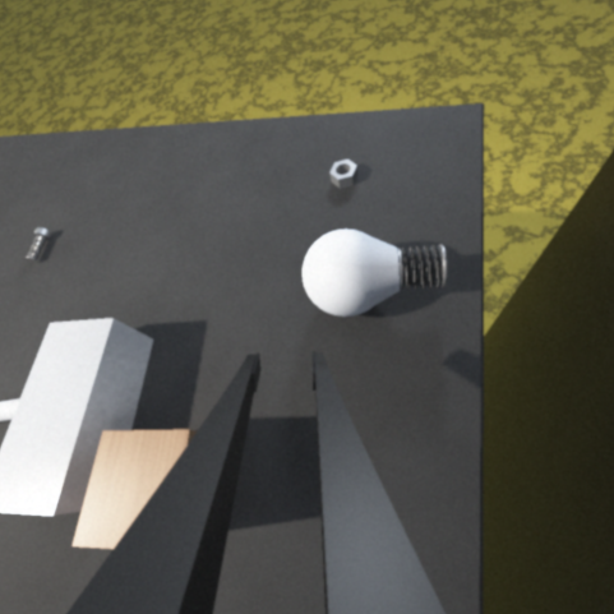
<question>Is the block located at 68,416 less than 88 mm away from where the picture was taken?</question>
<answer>No</answer>
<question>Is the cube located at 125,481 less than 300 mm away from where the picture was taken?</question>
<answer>Yes</answer>
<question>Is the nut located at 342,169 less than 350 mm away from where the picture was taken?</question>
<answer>Yes</answer>
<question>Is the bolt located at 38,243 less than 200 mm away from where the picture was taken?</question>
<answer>No</answer>
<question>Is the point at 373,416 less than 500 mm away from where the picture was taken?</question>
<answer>Yes</answer>
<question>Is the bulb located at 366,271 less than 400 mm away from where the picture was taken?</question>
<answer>Yes</answer>
